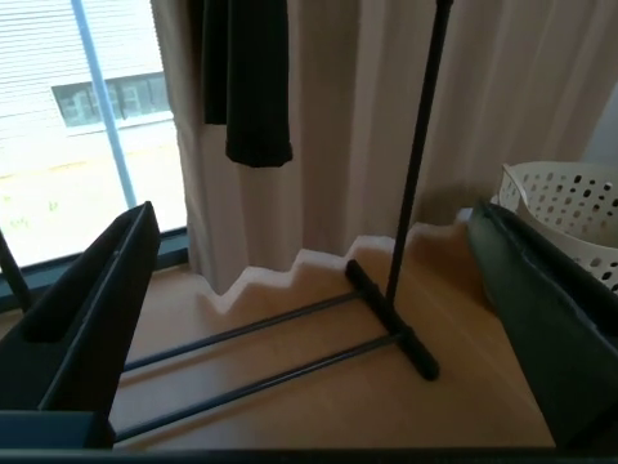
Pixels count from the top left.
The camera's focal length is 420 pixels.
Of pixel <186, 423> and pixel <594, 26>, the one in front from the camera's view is pixel <186, 423>.
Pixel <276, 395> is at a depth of 0.94 m.
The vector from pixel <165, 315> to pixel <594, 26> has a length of 1.47 m.
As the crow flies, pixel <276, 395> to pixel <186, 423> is 0.20 m.
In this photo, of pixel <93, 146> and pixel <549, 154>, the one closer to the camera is pixel <93, 146>.
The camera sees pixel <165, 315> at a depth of 1.13 m.
